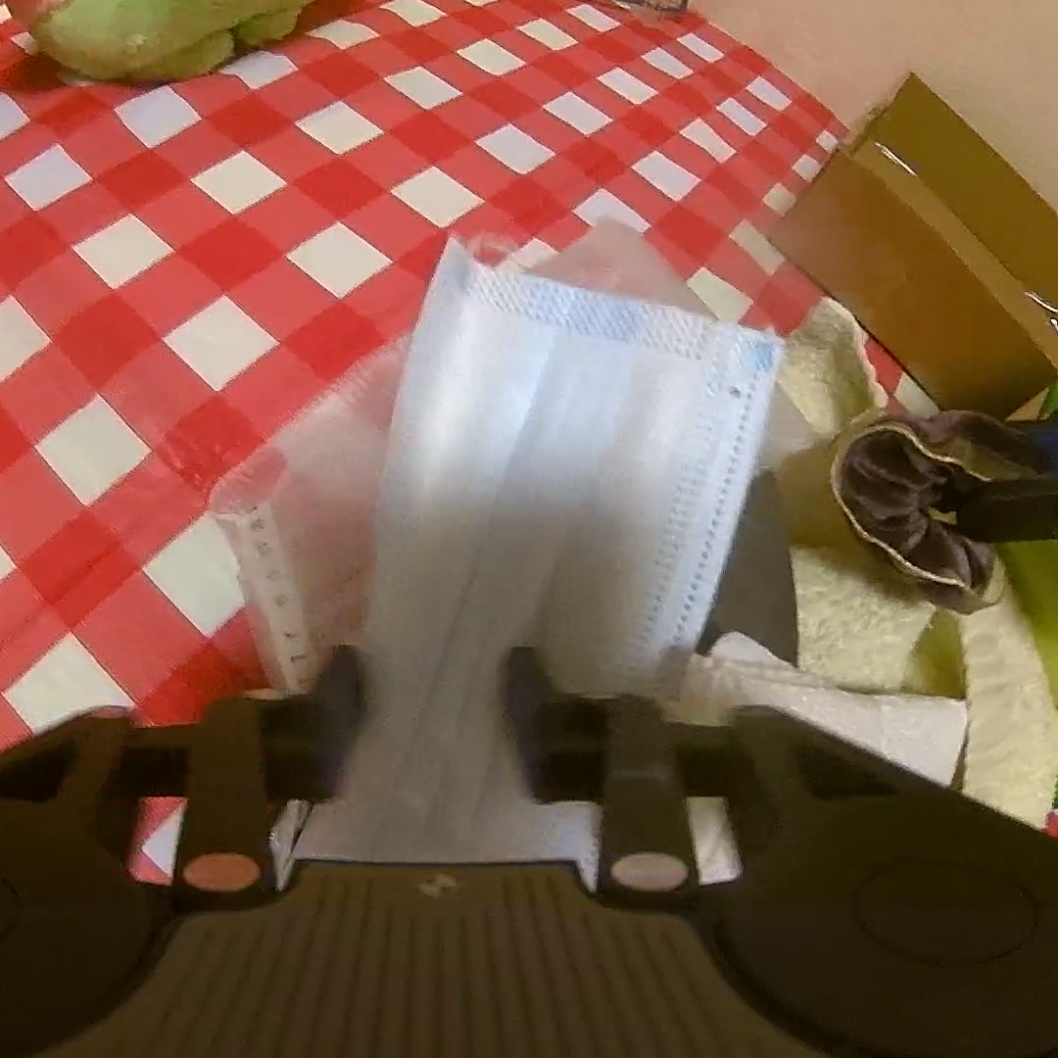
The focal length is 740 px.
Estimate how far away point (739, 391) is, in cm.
14.6
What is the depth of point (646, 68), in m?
0.36
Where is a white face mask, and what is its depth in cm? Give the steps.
Pixel: (572, 452)
Edge pixels: (376, 549), (697, 638)
Apparent size = sqrt((697 - 376)^2 + (638 - 549)^2) = 333 px
Physical size: about 6.9 cm
Depth = focal length * physical size / apparent size = 740 * 6.9 / 333 = 15.3 cm
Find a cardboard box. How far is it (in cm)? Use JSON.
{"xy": [915, 225], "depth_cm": 24.9}
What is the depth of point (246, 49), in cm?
29.3
